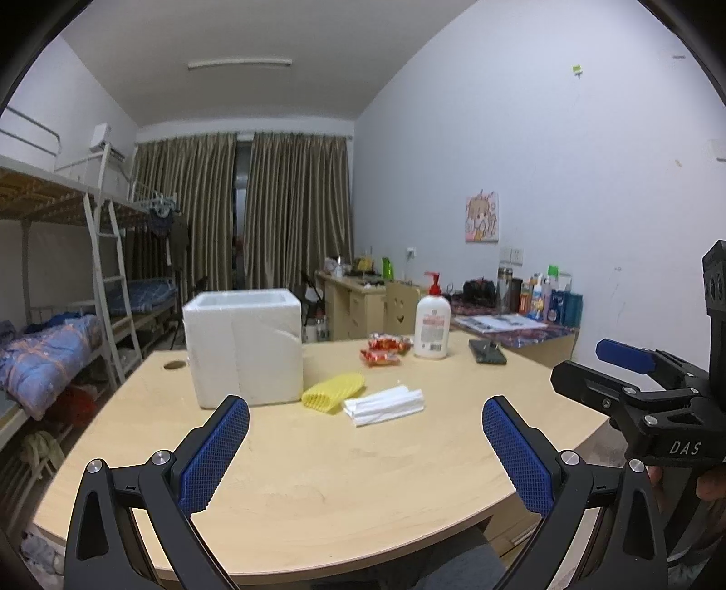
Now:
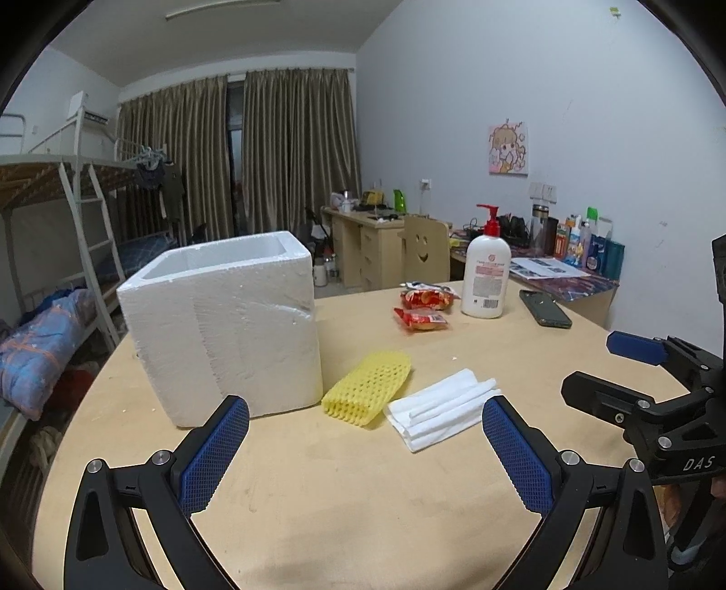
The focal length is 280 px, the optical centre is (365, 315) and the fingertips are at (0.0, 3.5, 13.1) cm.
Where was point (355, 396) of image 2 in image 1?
[322, 392]
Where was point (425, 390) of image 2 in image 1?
[370, 395]
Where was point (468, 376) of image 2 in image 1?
[402, 388]
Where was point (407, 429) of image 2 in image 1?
[353, 412]
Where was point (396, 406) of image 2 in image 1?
[349, 402]
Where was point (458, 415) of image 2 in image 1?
[388, 407]
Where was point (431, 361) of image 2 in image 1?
[380, 382]
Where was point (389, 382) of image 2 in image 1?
[346, 388]
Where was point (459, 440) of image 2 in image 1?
[389, 425]
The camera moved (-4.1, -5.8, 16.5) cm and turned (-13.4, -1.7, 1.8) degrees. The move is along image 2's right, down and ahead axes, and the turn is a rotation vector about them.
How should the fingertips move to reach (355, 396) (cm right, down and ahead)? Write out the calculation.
Same point in image 1: (322, 392)
Lens distortion: small
Without the rotation = (322, 392) rotated by (13.4, 1.7, -1.8) degrees = (333, 326)
Disparity in y = 326 - 396 = -70 px
Pixels from centre = 326 - 315 = 11 px
Depth = (focal length * move down - pixels from centre * move ahead) / disparity = (280 * (-5.8) - 11 * 16.5) / (-70) = (-1624 - 181.5) / (-70) = -1805.5 / (-70) = 25.8 cm
Right of the camera ≈ -1.0 cm
Down from the camera ≈ 7.7 cm
From the fingertips = (right, down, depth) - fingertips = (-1.0, 7.7, 25.8) - (0.0, 3.5, 13.1) = (-1.0, 4.2, 12.7) cm
Would closing now pinch that exact spot? no
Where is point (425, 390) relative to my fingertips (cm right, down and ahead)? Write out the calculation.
Same point in image 1: (370, 395)
Lens distortion: small
Without the rotation = (370, 395) rotated by (13.4, 1.7, -1.8) degrees = (379, 327)
Disparity in y = 327 - 390 = -63 px
Pixels from centre = 327 - 315 = 12 px
Depth = (focal length * move down - pixels from centre * move ahead) / disparity = (280 * (-5.8) - 12 * 16.5) / (-63) = (-1624 - 198) / (-63) = -1822 / (-63) = 28.9 cm
Right of the camera ≈ 6.5 cm
Down from the camera ≈ 8.0 cm
From the fingertips = (right, down, depth) - fingertips = (6.5, 8.0, 28.9) - (0.0, 3.5, 13.1) = (6.5, 4.5, 15.8) cm
Would closing now pinch that exact spot? no
